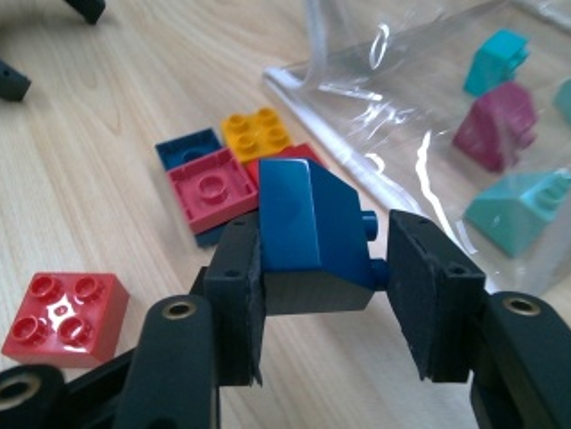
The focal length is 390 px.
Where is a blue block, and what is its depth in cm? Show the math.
Position in the image: (179, 151)
Endpoints: (161, 158), (215, 135)
Size in pixels = √((215 − 161)² + (158 − 135)²) = 59 px
True size ≈ 3.1 cm
Depth = focal length × true size / size in pixels = 390 × 3.1 / 59 = 20.5 cm
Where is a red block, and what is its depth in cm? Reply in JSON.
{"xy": [63, 335], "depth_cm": 13.5}
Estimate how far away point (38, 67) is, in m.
0.259
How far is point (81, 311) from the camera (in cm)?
14.1
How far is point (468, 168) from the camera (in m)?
0.215
